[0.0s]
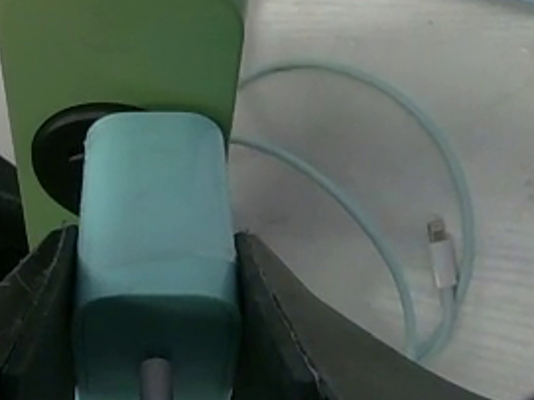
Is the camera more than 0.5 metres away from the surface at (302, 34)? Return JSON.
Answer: {"answer": false}
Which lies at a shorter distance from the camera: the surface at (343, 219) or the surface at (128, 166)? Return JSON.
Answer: {"answer": "surface at (128, 166)"}
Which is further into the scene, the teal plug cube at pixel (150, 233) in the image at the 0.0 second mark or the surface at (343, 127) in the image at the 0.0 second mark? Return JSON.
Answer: {"answer": "surface at (343, 127) in the image at the 0.0 second mark"}
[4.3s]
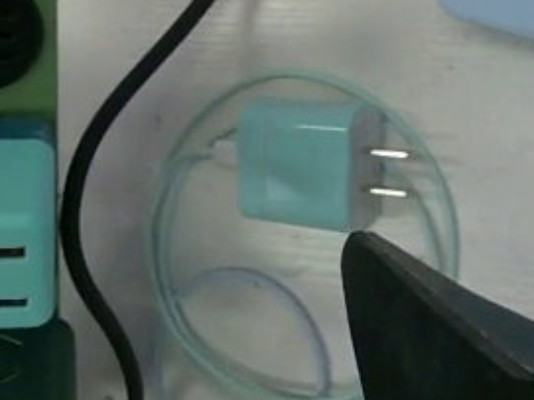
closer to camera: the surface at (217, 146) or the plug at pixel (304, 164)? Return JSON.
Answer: {"answer": "plug at pixel (304, 164)"}
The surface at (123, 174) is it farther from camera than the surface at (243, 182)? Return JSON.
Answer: {"answer": true}
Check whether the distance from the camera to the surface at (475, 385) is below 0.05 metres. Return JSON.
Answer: {"answer": false}
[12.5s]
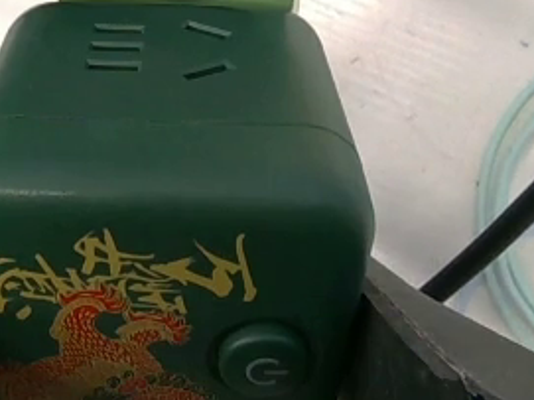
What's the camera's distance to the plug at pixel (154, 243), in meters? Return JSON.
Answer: {"answer_m": 0.096}
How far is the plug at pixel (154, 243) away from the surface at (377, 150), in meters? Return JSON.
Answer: {"answer_m": 0.199}
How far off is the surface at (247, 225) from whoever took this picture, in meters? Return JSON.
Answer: {"answer_m": 0.096}
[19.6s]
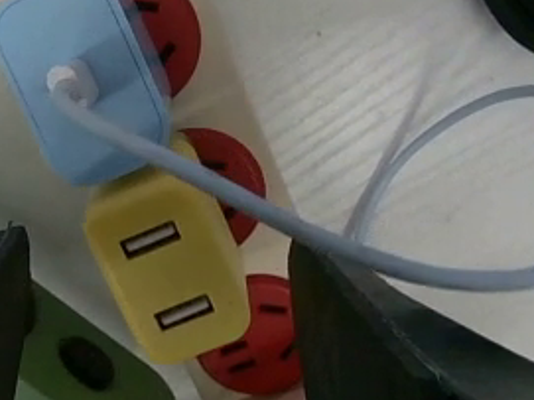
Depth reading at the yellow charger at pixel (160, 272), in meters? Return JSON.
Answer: {"answer_m": 0.164}
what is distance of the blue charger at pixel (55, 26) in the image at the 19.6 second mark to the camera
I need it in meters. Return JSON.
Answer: {"answer_m": 0.148}
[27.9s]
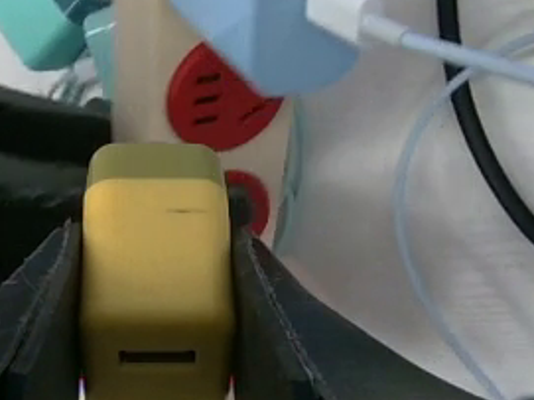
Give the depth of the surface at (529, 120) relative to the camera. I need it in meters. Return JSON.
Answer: {"answer_m": 0.275}
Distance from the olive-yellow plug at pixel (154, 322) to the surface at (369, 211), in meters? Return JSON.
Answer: {"answer_m": 0.188}
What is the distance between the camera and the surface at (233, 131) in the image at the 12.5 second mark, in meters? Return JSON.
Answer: {"answer_m": 0.104}
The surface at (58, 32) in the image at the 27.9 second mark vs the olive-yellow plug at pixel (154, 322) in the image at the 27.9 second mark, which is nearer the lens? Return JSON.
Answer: {"answer": "olive-yellow plug at pixel (154, 322) in the image at the 27.9 second mark"}
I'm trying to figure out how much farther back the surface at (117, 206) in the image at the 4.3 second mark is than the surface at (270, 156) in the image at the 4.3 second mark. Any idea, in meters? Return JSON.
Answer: {"answer_m": 0.071}
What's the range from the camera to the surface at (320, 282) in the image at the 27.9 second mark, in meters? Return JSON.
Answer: {"answer_m": 0.312}
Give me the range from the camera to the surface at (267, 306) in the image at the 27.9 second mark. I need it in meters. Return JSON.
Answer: {"answer_m": 0.106}
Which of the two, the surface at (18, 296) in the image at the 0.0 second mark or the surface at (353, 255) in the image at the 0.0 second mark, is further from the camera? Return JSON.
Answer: {"answer": "surface at (353, 255) in the image at the 0.0 second mark"}
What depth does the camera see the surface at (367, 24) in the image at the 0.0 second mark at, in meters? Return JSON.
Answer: {"answer_m": 0.279}
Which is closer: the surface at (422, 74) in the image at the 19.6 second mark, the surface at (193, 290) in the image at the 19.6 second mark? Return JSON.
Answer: {"answer": "surface at (193, 290) in the image at the 19.6 second mark"}
